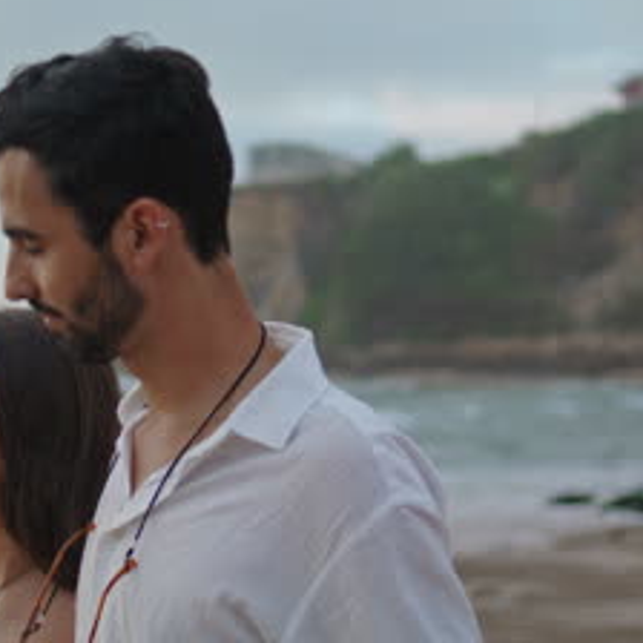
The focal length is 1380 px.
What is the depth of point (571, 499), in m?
9.45
